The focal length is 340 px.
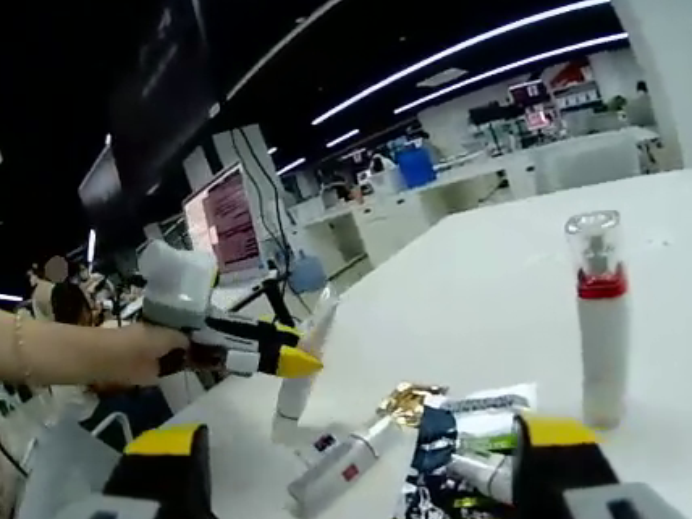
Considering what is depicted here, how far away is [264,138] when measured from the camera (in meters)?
5.17

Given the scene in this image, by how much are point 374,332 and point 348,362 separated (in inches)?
3.43

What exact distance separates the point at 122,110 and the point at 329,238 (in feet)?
11.02

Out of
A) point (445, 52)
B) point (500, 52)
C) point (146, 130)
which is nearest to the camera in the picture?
point (146, 130)

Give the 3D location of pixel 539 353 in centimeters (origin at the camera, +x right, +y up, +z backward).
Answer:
(21.0, -10.1, -31.7)

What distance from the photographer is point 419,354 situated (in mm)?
428

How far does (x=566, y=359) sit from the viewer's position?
28.4 centimetres

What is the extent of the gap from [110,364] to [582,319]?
1.241 ft

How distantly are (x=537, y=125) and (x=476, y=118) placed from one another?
1175 mm

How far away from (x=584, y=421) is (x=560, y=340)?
12.9 centimetres

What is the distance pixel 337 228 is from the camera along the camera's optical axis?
4151 millimetres

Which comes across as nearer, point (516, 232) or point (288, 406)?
point (288, 406)

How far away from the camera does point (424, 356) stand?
417 millimetres

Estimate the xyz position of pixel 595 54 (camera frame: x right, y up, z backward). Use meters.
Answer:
(4.377, 3.751, -3.963)

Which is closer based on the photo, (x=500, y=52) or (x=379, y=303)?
(x=379, y=303)

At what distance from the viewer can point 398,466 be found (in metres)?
0.26

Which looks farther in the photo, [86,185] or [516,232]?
[86,185]

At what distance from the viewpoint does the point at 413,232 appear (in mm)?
2844

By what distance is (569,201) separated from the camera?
781mm

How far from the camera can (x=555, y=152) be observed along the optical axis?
40.90 inches

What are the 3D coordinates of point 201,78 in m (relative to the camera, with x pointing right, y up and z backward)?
(-0.238, 0.297, -0.462)

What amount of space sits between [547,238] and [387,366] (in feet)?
1.45

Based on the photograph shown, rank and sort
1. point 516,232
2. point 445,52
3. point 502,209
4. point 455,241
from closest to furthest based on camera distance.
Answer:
point 516,232
point 455,241
point 502,209
point 445,52
